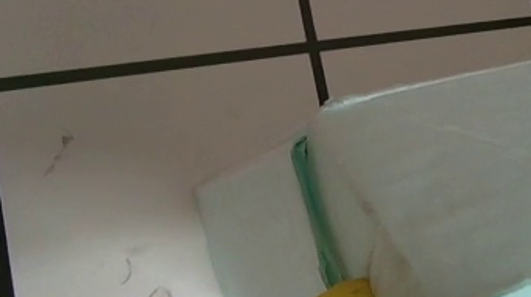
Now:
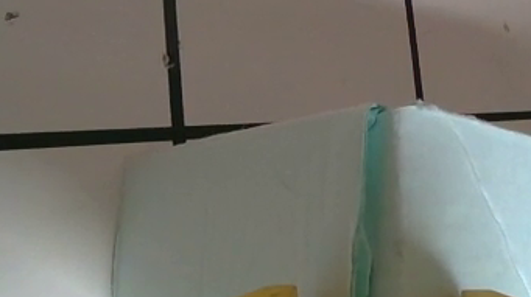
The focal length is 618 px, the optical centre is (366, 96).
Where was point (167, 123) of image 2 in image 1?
[302, 39]
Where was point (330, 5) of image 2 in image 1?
out of view
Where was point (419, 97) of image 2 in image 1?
out of view
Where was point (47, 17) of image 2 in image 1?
out of view
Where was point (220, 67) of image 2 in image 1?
out of view
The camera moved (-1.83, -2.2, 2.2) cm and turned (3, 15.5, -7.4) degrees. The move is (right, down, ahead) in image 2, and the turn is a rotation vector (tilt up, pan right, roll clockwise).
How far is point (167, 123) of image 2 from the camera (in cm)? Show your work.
In image 1: (302, 39)
Lens distortion: small
With the camera's turn undone = (302, 39) rotated by (-3, -15.5, 7.4) degrees = (131, 49)
Parallax in y = 49 - 123 = -74 px
Pixels from centre = 49 - 96 = -47 px
Depth = (focal length * move down - pixels from centre * move ahead) / parallax = (618 * (-2.2) - (-47) * 2.2) / (-74) = (-1359.6 - (-103.4)) / (-74) = -1256.2 / (-74) = 17.0 cm
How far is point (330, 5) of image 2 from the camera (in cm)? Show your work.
In image 1: out of view, so can't triangulate
Estimated depth: about 22.0 cm
